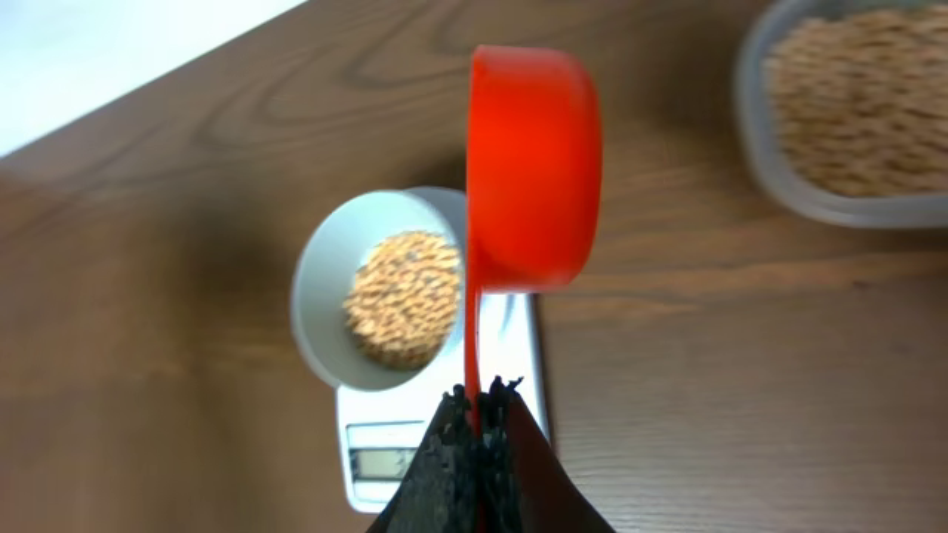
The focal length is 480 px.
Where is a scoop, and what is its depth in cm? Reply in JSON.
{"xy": [535, 132], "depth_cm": 10.0}
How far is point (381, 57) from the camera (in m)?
0.43
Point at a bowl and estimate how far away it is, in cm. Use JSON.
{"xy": [382, 213], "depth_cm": 31.0}
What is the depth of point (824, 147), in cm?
22.2
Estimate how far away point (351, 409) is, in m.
0.35
